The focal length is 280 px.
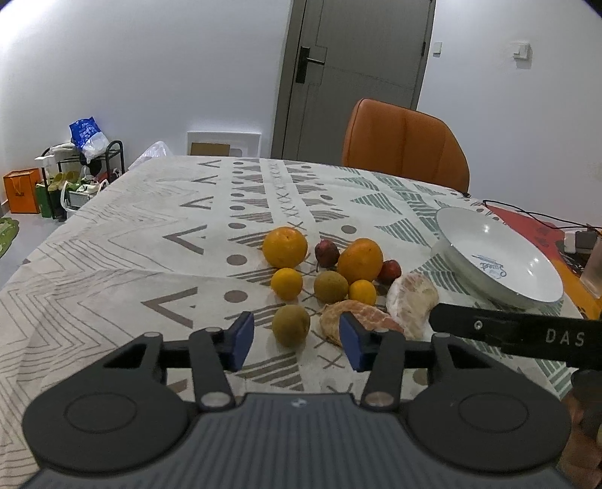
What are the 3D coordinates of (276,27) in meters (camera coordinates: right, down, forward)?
(-0.131, -1.305, 1.243)

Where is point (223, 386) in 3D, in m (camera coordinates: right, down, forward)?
(-0.020, 0.035, 0.065)

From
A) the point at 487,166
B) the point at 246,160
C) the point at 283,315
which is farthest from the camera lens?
the point at 487,166

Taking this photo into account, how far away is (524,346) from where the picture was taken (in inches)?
3.70

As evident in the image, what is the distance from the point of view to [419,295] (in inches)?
9.05

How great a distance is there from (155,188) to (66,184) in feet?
4.907

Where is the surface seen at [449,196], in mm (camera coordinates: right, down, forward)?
(322, -116, 529)

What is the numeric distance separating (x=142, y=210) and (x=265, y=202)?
0.162 m

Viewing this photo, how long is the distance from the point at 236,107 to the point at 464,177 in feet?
4.339

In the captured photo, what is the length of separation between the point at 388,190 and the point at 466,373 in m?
0.441

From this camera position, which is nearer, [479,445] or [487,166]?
[479,445]

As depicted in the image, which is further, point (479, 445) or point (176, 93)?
point (176, 93)

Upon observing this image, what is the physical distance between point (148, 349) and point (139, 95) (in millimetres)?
1874

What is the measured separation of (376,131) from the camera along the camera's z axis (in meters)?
0.742

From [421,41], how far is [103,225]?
1.993m

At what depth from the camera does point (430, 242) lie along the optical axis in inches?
13.35

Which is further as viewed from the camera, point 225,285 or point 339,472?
point 225,285

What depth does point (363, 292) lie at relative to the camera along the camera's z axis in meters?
0.220

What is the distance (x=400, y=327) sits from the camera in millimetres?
186

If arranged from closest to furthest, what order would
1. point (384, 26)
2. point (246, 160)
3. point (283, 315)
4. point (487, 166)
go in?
point (283, 315) < point (246, 160) < point (487, 166) < point (384, 26)

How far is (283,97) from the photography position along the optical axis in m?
1.500

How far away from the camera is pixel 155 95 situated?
1369mm

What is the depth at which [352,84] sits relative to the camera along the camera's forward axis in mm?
1487
